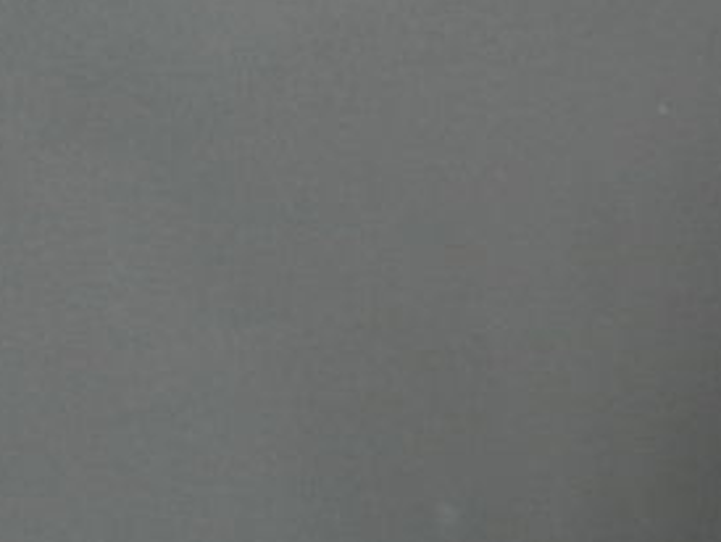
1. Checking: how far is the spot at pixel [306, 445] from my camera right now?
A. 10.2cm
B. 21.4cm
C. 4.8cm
B
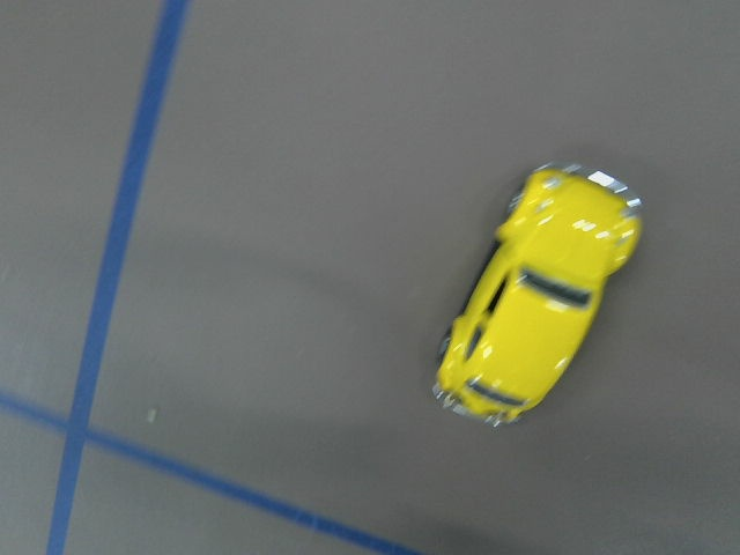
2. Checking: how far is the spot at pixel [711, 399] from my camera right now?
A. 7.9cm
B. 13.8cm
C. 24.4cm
C
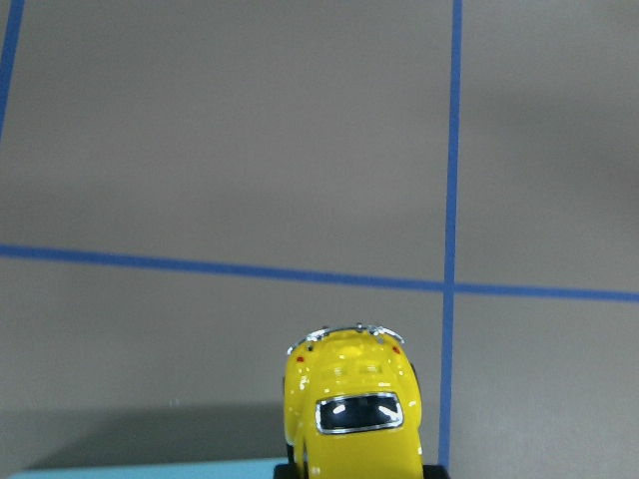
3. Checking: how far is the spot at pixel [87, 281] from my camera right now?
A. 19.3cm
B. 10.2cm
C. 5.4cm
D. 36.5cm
D
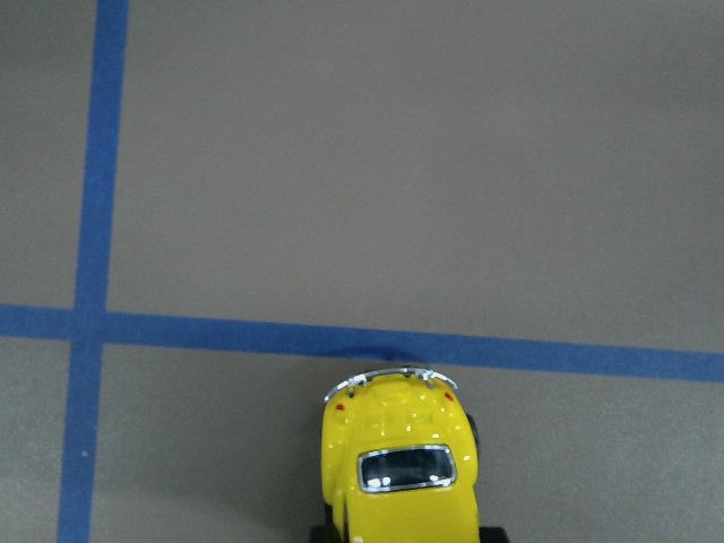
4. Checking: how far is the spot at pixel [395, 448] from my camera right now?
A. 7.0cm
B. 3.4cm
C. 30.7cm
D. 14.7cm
D
